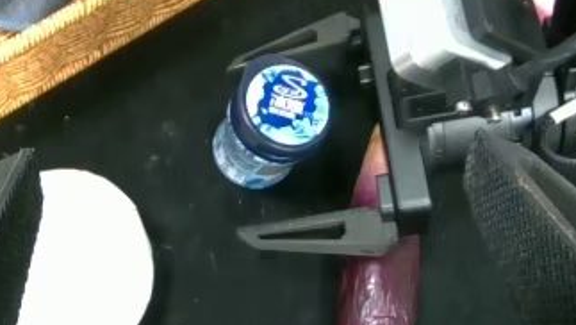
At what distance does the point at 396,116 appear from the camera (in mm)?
277

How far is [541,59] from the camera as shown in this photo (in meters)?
0.214

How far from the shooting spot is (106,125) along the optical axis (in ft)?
1.063

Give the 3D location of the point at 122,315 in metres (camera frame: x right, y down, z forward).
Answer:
(-0.087, 0.080, 0.292)

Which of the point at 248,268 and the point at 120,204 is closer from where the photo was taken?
the point at 120,204

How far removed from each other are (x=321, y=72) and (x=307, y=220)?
0.091 m

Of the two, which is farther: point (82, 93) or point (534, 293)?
point (82, 93)

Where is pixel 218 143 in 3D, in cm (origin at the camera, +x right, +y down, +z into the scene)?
(-4.0, -1.0, 32.4)

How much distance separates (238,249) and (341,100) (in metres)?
0.114

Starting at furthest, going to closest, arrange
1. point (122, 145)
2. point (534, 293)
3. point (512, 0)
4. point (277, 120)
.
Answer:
point (122, 145) → point (277, 120) → point (512, 0) → point (534, 293)

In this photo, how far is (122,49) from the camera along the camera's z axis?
338 mm

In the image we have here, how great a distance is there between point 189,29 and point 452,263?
0.211 meters

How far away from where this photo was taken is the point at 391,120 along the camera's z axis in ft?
0.921

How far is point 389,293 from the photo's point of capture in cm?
30.1

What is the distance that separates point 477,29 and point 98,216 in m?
0.191

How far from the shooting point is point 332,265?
1.108ft

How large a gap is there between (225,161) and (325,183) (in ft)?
0.213

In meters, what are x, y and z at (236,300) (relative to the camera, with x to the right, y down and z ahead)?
(-0.029, 0.077, 0.318)

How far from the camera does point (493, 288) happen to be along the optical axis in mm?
360

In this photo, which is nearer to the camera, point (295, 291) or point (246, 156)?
point (246, 156)

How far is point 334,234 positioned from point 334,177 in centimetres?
7.4

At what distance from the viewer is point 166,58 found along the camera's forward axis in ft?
1.129

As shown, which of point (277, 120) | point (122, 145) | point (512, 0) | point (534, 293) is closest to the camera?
point (534, 293)
